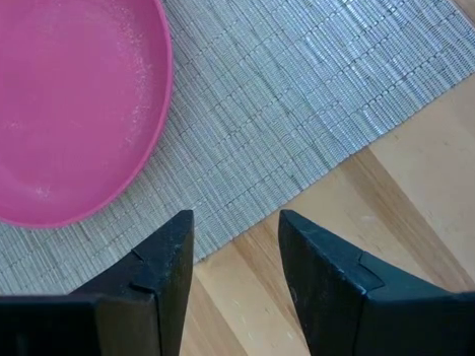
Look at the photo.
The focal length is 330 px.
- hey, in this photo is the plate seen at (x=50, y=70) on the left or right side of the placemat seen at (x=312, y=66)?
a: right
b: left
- b
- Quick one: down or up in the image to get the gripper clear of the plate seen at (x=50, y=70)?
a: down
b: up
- a
